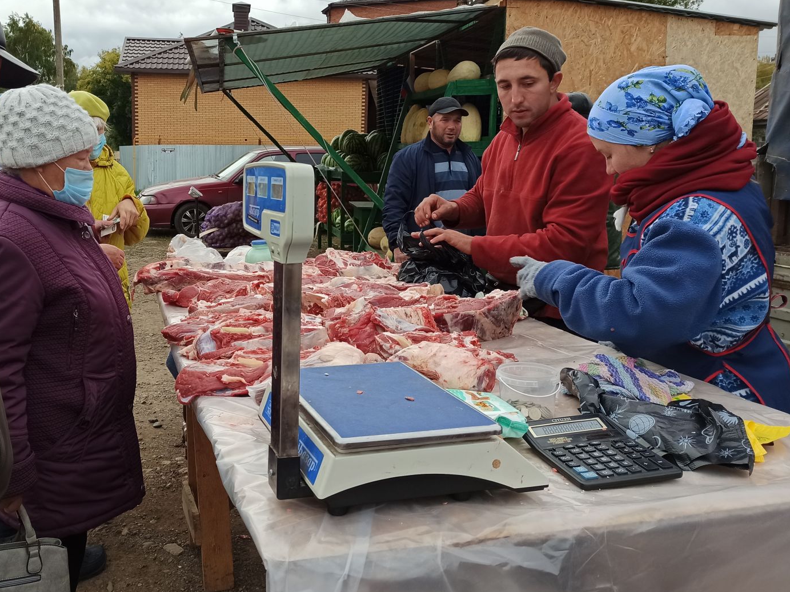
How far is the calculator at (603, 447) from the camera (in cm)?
154.6
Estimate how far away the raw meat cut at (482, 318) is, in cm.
268.0
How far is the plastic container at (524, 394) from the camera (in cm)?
201.8
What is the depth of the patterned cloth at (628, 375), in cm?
200.2
